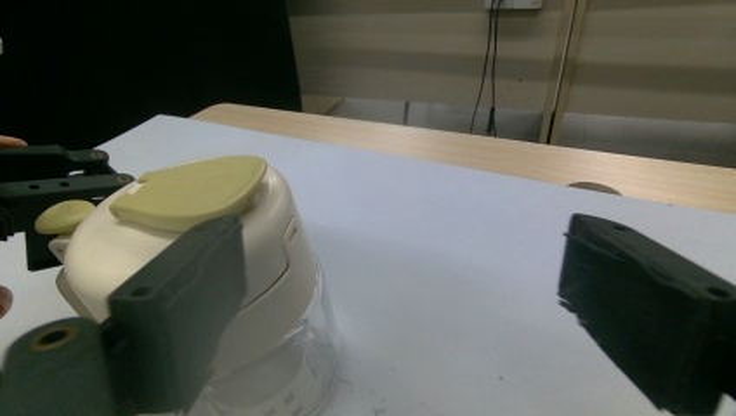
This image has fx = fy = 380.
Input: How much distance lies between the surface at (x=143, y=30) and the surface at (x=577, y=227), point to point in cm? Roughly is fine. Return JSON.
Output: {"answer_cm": 95}
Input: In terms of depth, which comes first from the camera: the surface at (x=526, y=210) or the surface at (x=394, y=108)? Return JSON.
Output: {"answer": "surface at (x=526, y=210)"}
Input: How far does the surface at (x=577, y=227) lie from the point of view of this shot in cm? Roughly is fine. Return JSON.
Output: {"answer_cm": 9}
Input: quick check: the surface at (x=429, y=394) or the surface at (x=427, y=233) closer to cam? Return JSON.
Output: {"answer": "surface at (x=429, y=394)"}
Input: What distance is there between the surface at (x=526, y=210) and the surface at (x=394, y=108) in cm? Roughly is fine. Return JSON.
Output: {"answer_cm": 193}
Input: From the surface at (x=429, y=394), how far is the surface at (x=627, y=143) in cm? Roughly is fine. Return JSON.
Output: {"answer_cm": 177}
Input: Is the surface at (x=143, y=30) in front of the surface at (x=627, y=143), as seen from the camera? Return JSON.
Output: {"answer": true}
